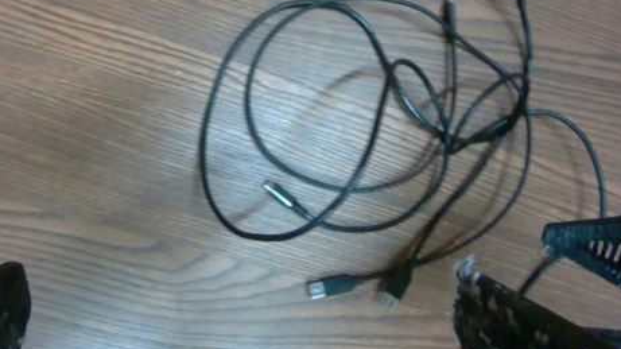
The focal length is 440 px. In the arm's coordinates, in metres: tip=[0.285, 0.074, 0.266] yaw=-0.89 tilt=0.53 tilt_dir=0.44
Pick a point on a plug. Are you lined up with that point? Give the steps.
Plug: pixel (396, 283)
Where the gripper would land: (202, 192)
Offset right in the picture ≈ 0.167 m
Offset up in the picture ≈ -0.078 m
Picture right, in the arm's axes = (cos(yaw), sin(yaw)) = (cos(-0.89), sin(-0.89)) = (0.629, -0.777)
Picture up, in the arm's axes = (-sin(yaw), cos(yaw)) = (0.777, 0.629)
Move = offset right × picture right + offset up × picture up = 0.167 × (0.629, -0.777) + (-0.078) × (0.777, 0.629) = (0.044, -0.179) m
New position = tip + move = (0.285, 0.074) + (0.044, -0.179) = (0.329, -0.105) m
Distance to move = √(0.044² + (-0.179)²) = 0.184 m
Lined up (within 0.02 m)? 0.184 ≥ 0.02, so no
